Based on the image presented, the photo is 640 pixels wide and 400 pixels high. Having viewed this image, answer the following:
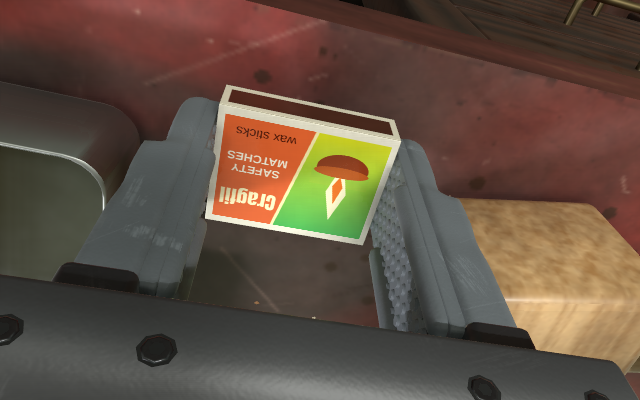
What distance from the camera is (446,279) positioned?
99mm

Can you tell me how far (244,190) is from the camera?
14.4 centimetres

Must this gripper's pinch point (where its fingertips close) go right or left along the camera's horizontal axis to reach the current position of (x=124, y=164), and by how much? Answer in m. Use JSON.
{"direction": "left", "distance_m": 0.057}

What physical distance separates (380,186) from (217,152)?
0.159 feet

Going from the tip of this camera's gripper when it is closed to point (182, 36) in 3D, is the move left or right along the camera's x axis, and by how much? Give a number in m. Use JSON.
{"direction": "left", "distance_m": 0.038}

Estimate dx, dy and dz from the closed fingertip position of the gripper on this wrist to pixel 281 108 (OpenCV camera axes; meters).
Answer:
(-0.004, -0.012, -0.018)

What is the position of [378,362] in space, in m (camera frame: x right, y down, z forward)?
(0.008, 0.022, 0.065)

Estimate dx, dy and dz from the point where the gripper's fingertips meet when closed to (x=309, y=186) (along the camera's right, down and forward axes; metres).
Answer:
(0.003, 0.009, -0.009)

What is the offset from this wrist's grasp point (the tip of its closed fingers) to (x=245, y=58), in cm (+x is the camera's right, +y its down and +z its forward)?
(-1.8, -3.4, 0.9)

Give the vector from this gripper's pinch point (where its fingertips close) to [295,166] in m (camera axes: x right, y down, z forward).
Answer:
(-0.001, 0.003, -0.013)

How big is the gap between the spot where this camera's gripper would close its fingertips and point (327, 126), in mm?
23

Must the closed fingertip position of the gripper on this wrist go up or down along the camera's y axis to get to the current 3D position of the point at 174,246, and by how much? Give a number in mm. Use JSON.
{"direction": "down", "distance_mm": 22}

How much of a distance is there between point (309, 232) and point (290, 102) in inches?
1.63

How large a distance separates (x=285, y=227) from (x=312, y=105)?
39 mm

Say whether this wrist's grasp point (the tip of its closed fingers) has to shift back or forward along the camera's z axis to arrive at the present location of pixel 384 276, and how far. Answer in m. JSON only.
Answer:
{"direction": "back", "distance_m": 0.023}

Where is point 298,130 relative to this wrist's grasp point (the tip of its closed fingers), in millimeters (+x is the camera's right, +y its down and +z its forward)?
(1, -6, -20)

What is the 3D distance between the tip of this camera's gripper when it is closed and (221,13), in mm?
52

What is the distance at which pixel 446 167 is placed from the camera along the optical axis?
0.616 feet

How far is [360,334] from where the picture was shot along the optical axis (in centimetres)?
6.8

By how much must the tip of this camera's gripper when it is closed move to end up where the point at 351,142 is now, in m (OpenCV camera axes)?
(0.015, -0.003, -0.017)
